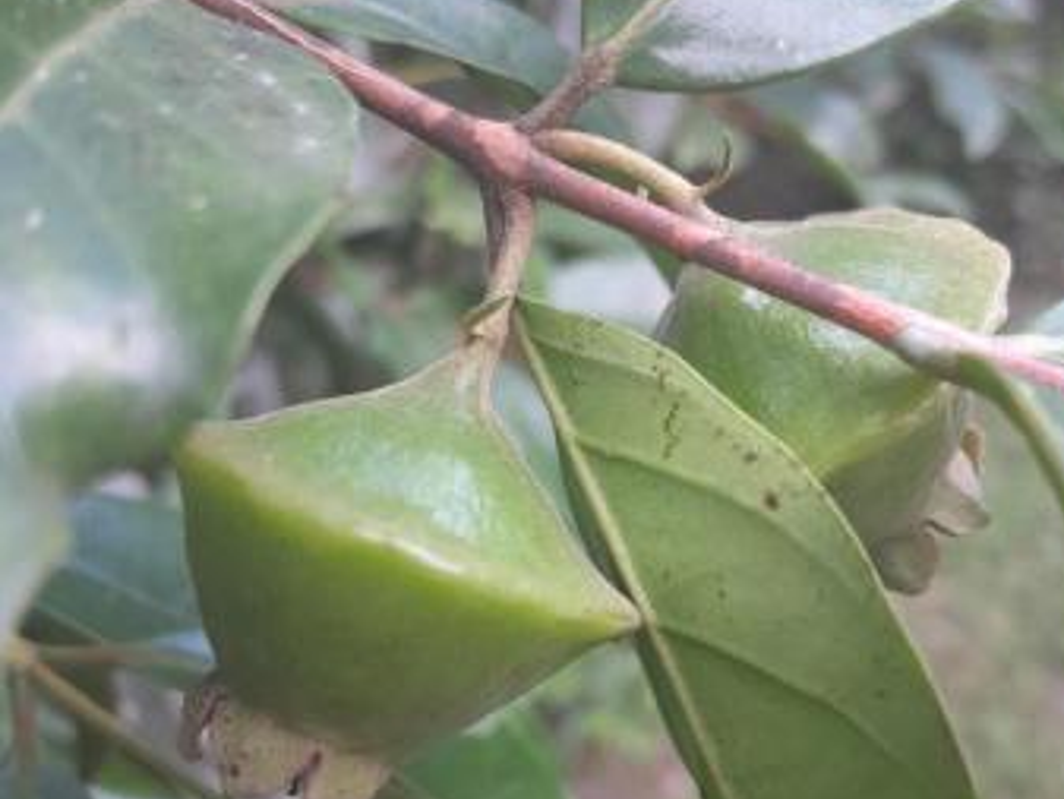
[request] The green fruit at (383, 563) less wide than 3 inches? (yes/no)
[reply] yes
